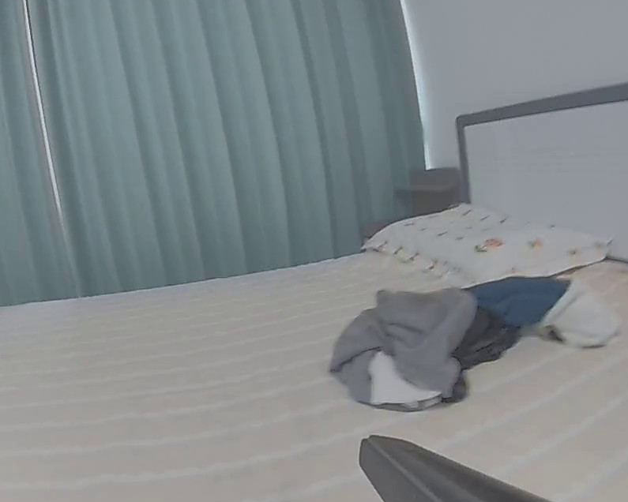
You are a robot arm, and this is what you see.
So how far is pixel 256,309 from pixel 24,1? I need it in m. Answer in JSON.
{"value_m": 1.68}

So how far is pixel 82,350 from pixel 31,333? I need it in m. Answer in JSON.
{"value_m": 0.28}

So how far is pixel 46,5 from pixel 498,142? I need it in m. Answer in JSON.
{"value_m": 1.90}

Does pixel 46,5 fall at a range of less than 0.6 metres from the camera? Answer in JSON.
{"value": false}

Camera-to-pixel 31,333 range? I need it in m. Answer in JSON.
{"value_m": 0.97}

